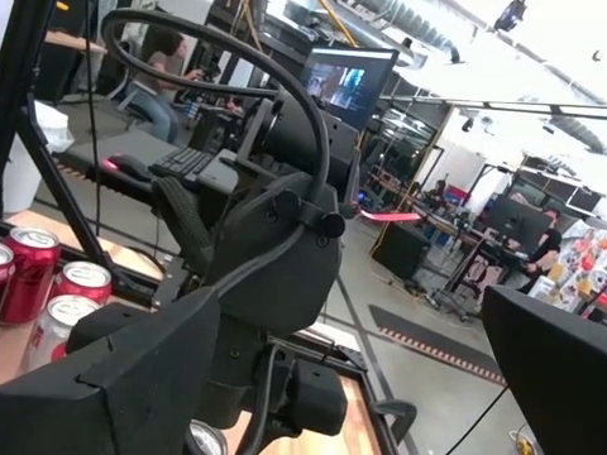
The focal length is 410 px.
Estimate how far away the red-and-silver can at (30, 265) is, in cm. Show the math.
Real size: about 12.7 cm
Opposite edges: (26, 322), (34, 227)
Size in the image = sqrt((34 - 26)^2 + (322 - 227)^2) = 95 px
Distance from the camera = focal length * real size / size in the image = 410 * 12.7 / 95 = 54.8 cm
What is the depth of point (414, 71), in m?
5.09
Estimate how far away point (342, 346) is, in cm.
88.2
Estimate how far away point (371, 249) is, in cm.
526.2
